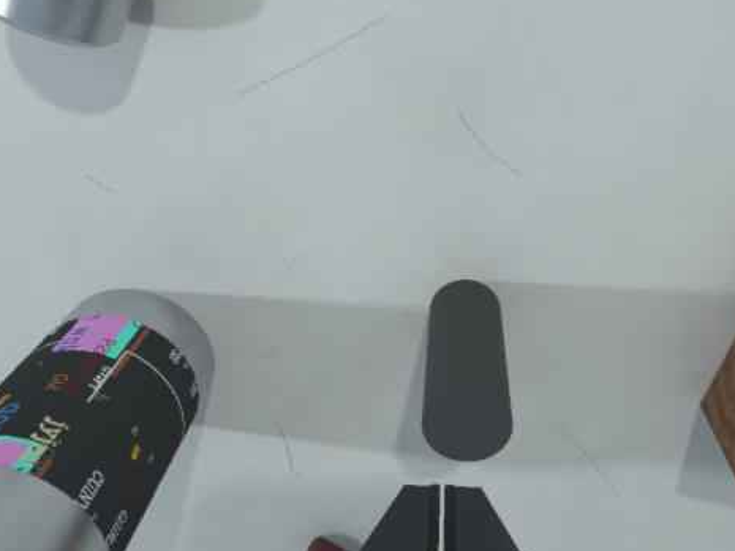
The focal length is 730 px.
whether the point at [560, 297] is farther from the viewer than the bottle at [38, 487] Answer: Yes.
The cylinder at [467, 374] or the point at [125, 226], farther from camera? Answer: The point at [125, 226].
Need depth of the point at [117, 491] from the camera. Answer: 16.4 cm.
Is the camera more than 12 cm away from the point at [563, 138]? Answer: Yes.
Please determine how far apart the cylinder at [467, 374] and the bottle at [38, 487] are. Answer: 8.7 cm.
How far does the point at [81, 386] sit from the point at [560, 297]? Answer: 12.2 cm.
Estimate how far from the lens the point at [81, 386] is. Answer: 17.5 cm.
